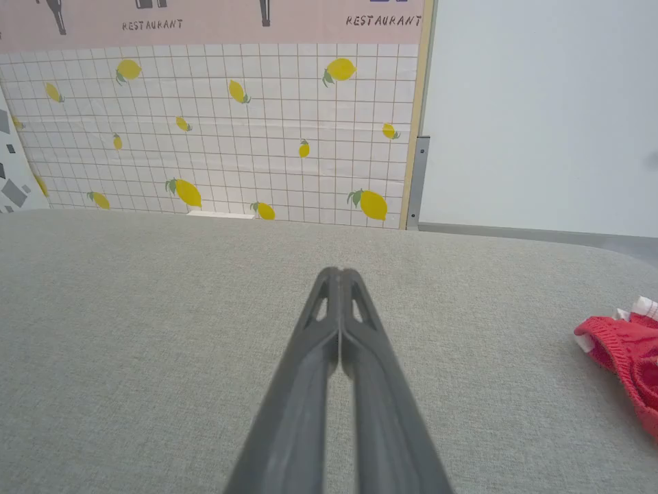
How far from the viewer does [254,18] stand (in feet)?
2.65

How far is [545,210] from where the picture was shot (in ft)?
3.45

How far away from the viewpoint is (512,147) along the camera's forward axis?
0.98 metres

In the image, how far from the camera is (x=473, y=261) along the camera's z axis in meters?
0.40

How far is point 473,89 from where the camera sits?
36.18 inches

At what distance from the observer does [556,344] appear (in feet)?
0.92

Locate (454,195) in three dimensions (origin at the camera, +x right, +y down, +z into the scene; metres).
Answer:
(0.397, -0.161, 1.073)

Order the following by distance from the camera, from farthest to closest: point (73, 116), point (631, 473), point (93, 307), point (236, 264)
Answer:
point (73, 116) > point (236, 264) > point (93, 307) > point (631, 473)

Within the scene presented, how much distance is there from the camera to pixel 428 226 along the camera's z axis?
1.13m

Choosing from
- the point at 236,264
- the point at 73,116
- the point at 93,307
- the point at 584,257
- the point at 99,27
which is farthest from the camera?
the point at 73,116

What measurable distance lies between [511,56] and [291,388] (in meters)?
1.07

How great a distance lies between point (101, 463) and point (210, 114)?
0.91 metres

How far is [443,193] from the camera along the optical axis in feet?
3.52

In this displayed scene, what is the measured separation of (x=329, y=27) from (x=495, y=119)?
51.8cm

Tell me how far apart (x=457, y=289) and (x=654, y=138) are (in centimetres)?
100.7

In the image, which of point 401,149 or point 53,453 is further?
point 401,149

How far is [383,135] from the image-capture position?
34.80 inches

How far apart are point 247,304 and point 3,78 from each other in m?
1.25

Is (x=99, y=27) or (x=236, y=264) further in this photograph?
(x=99, y=27)

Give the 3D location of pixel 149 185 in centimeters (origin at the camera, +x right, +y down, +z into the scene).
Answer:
(-57.4, -19.7, 107.7)

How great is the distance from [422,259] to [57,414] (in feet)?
1.19

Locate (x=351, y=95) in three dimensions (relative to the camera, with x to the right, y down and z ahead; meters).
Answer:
(0.059, -0.383, 0.853)

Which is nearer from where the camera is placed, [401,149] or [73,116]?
[401,149]
